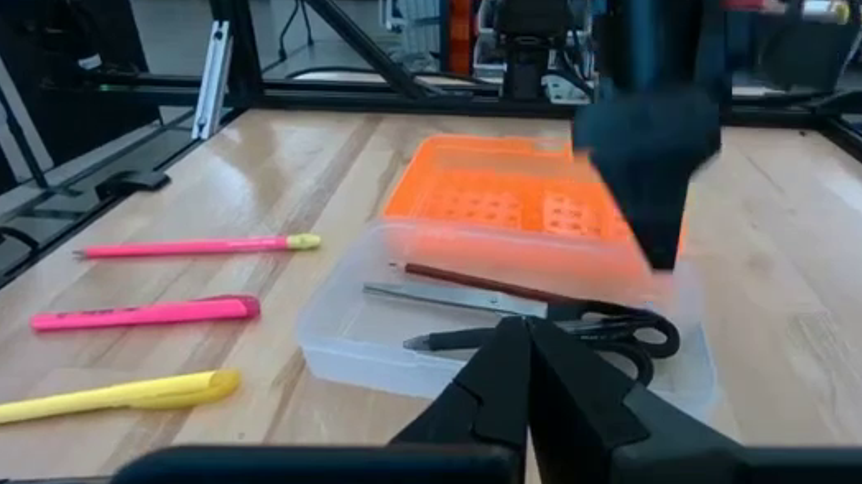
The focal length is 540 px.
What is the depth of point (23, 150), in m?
2.179
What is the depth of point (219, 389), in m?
0.276
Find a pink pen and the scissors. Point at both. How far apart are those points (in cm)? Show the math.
Pink pen: at (226, 307), depth ≈ 32.9 cm
Scissors: at (492, 297), depth ≈ 34.4 cm
Gap in the image plane ≈ 16.5 cm
Depth gap = 34.4 - 32.9 = 1.5 cm
Distance = √(gap in the image plane² + depth gap²) = √(16.5² + 1.5²) = 16.6 cm
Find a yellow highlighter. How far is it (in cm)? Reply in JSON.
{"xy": [196, 389], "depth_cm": 27.3}
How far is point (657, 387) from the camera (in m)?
0.285
